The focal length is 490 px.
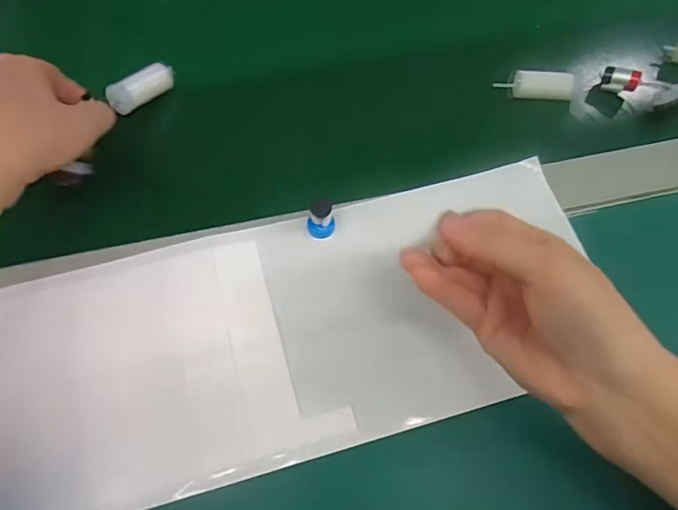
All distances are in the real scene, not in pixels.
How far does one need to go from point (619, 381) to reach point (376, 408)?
13.3 centimetres

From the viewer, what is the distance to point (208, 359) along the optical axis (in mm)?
301

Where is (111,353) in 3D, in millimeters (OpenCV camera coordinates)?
(-137, 60, 294)

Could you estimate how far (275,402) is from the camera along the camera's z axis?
288mm

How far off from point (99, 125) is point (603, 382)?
0.301 metres

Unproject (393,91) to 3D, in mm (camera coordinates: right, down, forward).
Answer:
(61, -183, 558)

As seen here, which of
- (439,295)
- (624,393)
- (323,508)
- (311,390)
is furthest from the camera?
(323,508)

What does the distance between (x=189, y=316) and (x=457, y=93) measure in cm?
38.7

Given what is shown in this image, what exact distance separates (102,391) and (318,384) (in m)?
0.127

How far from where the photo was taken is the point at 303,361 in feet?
0.983

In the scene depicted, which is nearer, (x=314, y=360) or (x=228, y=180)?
(x=314, y=360)

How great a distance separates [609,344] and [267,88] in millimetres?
452

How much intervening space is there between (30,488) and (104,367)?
7.1cm

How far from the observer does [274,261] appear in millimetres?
323

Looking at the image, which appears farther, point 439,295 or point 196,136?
point 196,136

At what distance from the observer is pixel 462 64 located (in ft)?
1.765

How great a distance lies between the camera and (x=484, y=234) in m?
0.236

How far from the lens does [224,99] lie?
537mm

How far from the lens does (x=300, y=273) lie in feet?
1.057

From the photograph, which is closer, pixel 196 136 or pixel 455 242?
pixel 455 242

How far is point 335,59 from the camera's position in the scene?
21.83 inches

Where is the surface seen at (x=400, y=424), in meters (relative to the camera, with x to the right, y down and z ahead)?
(0.036, 0.100, 0.288)

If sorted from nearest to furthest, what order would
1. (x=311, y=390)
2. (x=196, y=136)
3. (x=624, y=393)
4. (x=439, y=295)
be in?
(x=624, y=393) < (x=439, y=295) < (x=311, y=390) < (x=196, y=136)
